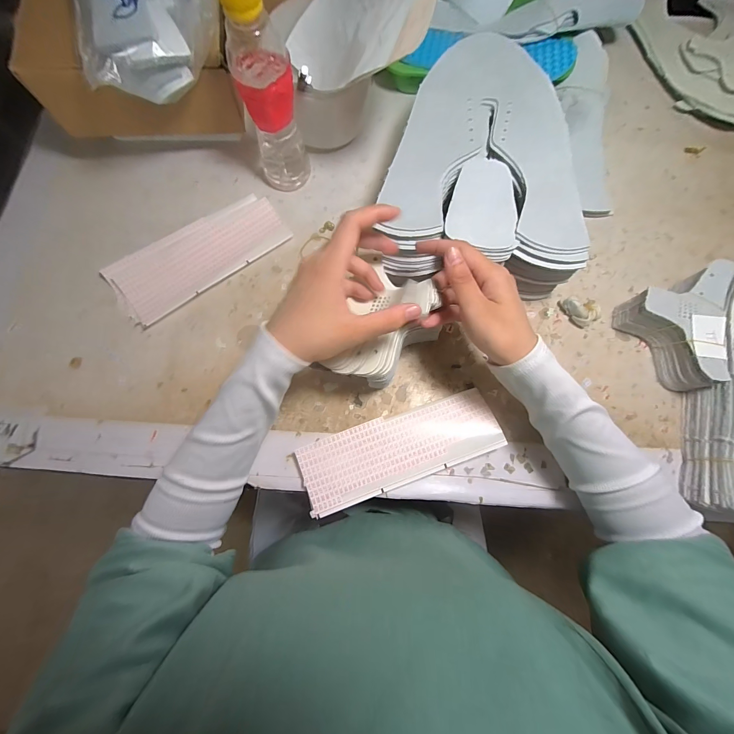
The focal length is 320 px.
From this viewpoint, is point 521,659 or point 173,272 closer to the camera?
point 521,659

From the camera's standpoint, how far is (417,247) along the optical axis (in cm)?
30.4

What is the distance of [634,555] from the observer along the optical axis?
0.255 meters

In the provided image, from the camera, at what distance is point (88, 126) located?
1.203 feet

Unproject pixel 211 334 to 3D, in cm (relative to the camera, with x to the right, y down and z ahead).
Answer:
(-18.1, -3.7, 37.6)

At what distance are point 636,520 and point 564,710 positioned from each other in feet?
0.579

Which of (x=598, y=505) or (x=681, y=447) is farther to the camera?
(x=681, y=447)

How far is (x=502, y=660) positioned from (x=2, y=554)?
1.858 meters

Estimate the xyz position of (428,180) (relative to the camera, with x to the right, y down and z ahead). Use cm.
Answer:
(6.2, -19.0, 32.9)

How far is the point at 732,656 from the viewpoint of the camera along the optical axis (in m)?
0.189

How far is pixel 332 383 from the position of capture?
360 millimetres

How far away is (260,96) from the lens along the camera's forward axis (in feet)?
1.020

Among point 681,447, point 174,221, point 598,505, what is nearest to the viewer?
point 598,505

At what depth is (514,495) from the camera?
1.098 ft

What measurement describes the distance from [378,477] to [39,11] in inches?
24.22

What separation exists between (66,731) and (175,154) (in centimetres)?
55.8

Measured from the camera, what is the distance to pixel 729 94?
429mm

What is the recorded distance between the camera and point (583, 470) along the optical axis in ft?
0.910

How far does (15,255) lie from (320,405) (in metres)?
0.426

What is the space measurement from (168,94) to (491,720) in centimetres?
54.1

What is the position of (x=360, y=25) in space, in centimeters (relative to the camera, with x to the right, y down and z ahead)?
(-0.7, -36.1, 34.2)

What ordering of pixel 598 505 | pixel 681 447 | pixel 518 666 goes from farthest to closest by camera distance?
pixel 681 447, pixel 598 505, pixel 518 666
